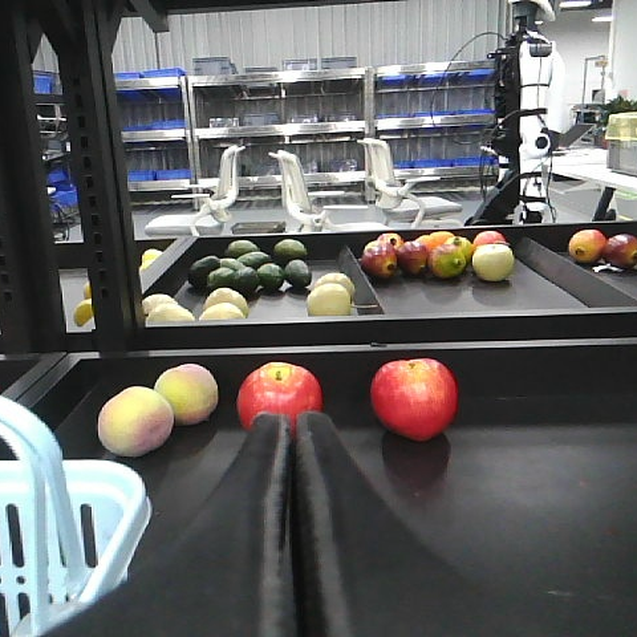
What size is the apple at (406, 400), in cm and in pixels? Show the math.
Actual size ≈ 9.5 cm
Opposite edges: (372, 400), (457, 400)
Size in pixels = 457 − 372 = 85 px
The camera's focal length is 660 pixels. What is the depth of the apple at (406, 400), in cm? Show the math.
Distance from the camera = focal length × actual size ÷ size in pixels = 660 × 9.5 ÷ 85 = 73.8 cm
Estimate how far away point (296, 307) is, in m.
1.267
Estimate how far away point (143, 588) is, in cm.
6.6
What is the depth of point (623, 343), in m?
0.831
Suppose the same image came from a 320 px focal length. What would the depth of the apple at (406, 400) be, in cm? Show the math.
Distance from the camera = focal length × actual size ÷ size in pixels = 320 × 9.5 ÷ 85 = 35.8 cm
